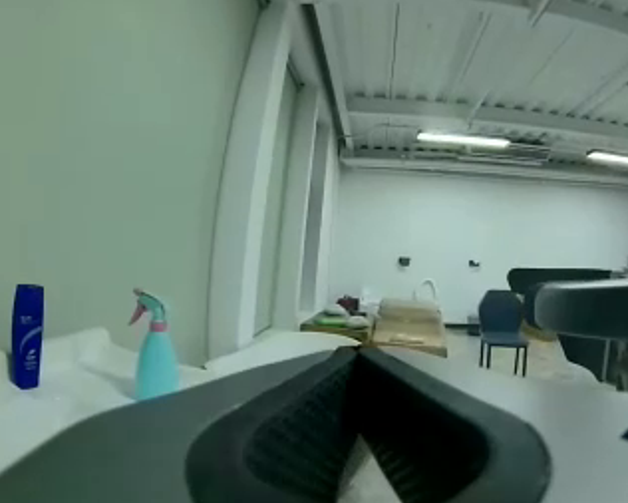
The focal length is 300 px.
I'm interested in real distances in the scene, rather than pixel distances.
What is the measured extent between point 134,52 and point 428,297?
4242 millimetres

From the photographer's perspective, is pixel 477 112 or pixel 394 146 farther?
pixel 394 146

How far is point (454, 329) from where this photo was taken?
4100 mm

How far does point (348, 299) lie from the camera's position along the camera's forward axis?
4305 millimetres

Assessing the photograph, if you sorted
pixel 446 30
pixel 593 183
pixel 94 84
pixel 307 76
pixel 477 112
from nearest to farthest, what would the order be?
1. pixel 94 84
2. pixel 446 30
3. pixel 307 76
4. pixel 477 112
5. pixel 593 183

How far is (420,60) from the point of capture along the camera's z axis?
7.592 feet

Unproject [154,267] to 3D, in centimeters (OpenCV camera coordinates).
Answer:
(-56.8, 7.0, 103.7)

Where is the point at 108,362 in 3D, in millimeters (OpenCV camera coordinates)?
(-453, 258, 611)

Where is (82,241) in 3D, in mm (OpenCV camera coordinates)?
(-619, -3, 722)

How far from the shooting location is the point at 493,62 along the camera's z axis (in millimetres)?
2099

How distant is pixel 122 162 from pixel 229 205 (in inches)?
26.35

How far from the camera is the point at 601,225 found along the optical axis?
139.22 inches

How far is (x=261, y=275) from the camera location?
2.112 m

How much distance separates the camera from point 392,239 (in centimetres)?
427.8

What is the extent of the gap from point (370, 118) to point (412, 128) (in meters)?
0.577

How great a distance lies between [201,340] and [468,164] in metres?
3.945

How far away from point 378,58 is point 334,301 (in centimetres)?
328.8

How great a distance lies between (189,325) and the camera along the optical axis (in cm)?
129.9

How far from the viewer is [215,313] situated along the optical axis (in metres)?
1.457

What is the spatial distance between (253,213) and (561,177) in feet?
15.293

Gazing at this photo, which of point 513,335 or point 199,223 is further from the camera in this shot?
point 513,335

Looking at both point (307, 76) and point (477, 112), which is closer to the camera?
point (307, 76)

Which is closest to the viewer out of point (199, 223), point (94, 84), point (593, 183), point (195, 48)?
point (94, 84)
